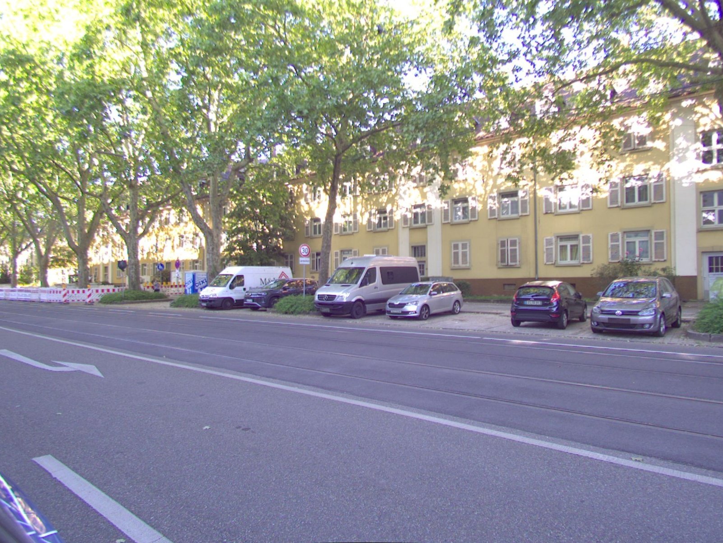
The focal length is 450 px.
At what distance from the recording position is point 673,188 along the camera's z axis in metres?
22.5

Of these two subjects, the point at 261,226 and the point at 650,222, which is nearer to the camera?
the point at 650,222

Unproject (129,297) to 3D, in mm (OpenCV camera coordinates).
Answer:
(-17058, 1866, 33441)

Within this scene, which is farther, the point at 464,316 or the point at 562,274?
the point at 562,274

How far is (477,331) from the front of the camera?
14321 millimetres

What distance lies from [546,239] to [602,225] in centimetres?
309

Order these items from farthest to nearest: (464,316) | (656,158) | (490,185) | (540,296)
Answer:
(490,185) → (656,158) → (464,316) → (540,296)

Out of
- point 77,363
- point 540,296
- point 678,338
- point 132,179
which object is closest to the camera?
point 77,363

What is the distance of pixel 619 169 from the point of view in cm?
2408

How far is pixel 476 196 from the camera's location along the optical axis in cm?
2940

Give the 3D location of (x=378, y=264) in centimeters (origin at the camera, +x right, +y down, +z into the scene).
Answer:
(78, -30, 1959)

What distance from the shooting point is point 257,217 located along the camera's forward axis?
3726 cm

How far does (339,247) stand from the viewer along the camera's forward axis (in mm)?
37090

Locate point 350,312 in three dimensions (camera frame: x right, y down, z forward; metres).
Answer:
(-0.43, 1.58, 18.00)

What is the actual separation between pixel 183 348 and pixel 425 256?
23.4 m

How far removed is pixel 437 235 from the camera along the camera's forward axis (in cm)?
3116

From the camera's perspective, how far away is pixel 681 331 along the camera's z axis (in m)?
12.9

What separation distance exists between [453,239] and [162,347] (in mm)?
23251

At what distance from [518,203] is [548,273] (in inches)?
181

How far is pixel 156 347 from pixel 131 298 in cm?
2645

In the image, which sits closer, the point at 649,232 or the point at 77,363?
the point at 77,363

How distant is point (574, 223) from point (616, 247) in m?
2.54

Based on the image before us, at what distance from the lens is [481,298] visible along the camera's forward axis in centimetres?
2529
